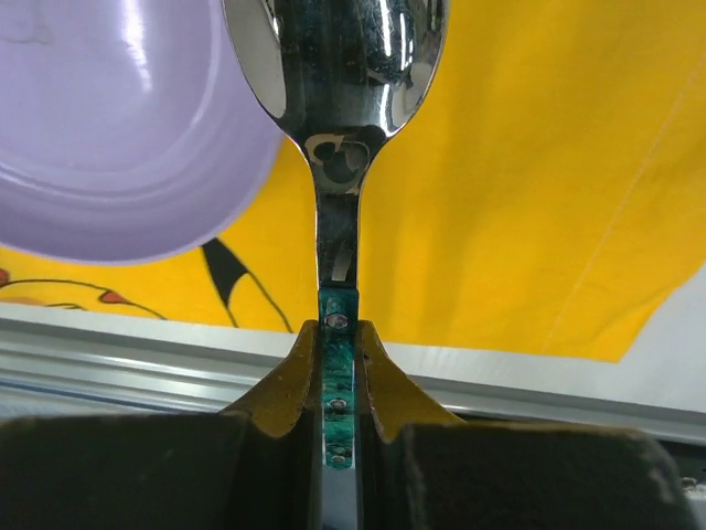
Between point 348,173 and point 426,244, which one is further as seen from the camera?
point 426,244

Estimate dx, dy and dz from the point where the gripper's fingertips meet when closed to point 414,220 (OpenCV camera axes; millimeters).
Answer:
(29, -40, 31)

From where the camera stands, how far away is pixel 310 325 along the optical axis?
132 mm

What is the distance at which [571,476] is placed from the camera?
0.031 metres

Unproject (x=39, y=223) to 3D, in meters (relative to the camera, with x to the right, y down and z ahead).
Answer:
(-0.134, -0.019, 0.183)

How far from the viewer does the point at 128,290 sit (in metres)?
0.237

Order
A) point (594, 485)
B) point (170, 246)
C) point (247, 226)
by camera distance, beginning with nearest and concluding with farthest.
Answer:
point (594, 485), point (170, 246), point (247, 226)

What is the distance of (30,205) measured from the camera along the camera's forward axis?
7.18 inches

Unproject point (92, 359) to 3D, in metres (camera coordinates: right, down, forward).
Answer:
(-0.183, 0.064, 0.300)

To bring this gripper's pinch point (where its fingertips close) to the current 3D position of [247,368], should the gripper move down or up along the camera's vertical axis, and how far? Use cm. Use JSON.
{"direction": "down", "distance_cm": 4.6}

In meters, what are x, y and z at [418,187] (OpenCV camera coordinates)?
(0.026, -0.032, 0.168)

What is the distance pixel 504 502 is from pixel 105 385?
366 mm

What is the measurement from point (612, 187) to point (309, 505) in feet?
0.514

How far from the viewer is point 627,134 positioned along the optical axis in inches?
5.67

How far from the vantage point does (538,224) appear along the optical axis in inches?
6.88

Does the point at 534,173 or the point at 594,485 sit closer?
the point at 594,485

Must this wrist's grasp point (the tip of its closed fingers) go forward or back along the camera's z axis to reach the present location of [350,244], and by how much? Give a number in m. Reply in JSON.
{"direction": "back", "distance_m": 0.033}

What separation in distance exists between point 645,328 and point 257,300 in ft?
0.657

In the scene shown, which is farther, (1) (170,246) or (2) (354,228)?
(1) (170,246)

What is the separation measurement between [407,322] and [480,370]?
0.065m

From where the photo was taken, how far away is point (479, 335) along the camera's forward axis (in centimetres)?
23.1

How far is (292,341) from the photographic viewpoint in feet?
0.847

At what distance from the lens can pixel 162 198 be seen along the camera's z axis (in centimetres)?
17.2

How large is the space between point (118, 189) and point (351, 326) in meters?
0.116

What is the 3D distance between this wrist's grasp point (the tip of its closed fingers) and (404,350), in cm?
11.3

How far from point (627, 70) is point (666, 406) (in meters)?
0.230

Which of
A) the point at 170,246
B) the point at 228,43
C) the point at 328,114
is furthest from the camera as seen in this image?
the point at 170,246
